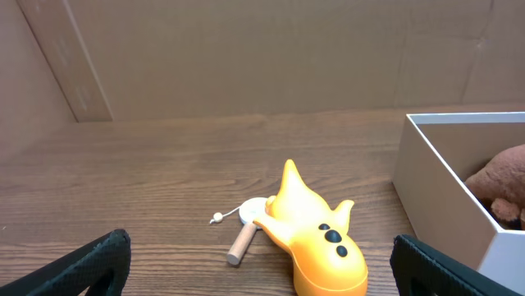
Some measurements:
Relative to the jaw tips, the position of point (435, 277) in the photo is lower.
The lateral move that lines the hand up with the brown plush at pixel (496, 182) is 0.258 metres to the right.
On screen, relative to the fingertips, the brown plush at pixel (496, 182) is higher.
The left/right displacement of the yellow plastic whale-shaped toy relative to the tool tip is 0.040 metres to the right.
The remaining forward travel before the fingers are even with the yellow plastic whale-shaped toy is 0.115 metres.
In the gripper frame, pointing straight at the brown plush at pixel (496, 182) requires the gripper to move down.
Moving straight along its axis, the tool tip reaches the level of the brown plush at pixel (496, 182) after 0.175 metres.
